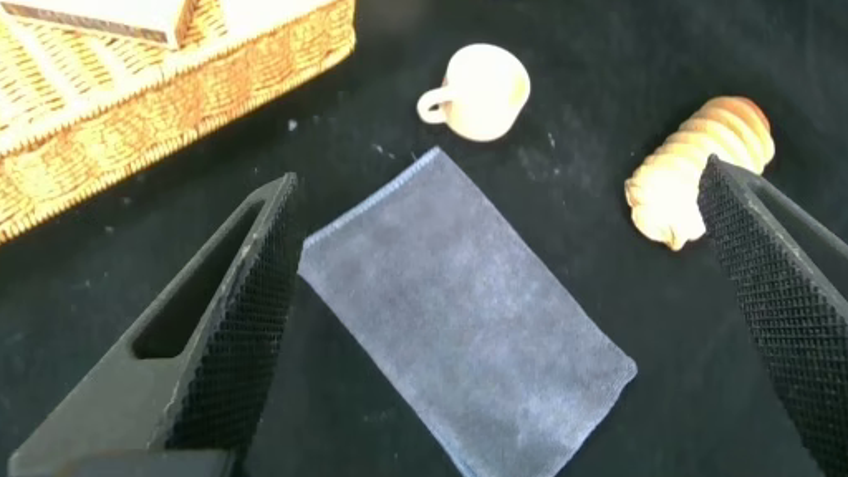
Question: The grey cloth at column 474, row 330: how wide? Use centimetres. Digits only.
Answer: 11.3

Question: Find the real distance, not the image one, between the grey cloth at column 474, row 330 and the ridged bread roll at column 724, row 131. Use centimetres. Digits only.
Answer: 23.2

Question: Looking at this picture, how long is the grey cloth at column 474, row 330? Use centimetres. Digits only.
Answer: 17.9

